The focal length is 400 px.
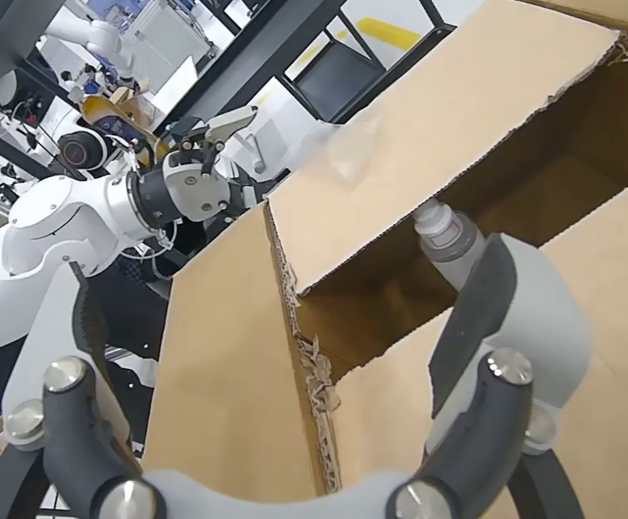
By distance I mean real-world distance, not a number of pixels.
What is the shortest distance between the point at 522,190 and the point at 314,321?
0.214 meters

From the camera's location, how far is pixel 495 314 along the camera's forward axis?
0.280 ft

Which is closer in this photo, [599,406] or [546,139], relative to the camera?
[599,406]

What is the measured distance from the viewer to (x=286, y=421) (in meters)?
0.206

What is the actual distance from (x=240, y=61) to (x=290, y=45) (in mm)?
214

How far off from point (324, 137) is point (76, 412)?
271mm

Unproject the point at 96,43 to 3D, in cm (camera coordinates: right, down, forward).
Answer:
(-66.8, -65.0, 112.9)

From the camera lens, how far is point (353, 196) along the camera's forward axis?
0.892 feet

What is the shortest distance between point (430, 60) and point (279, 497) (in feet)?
0.937

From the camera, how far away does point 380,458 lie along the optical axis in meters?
0.175

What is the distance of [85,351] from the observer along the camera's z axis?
8.3 centimetres

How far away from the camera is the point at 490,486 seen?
0.069 metres

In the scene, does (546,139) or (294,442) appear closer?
(294,442)

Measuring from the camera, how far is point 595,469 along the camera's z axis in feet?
0.409

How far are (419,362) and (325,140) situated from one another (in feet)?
0.620

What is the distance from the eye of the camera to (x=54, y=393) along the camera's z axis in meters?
0.076

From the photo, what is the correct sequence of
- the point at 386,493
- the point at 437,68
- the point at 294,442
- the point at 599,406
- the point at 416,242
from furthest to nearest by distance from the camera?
the point at 416,242
the point at 437,68
the point at 294,442
the point at 599,406
the point at 386,493

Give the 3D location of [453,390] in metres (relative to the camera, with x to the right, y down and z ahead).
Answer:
(0.029, 0.027, 0.086)

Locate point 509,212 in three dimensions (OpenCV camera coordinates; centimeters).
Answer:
(16.5, -3.7, 33.9)

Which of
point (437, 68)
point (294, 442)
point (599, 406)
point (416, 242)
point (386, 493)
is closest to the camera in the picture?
point (386, 493)

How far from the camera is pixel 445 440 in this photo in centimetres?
7.6

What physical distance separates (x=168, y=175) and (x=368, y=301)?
8.90 inches
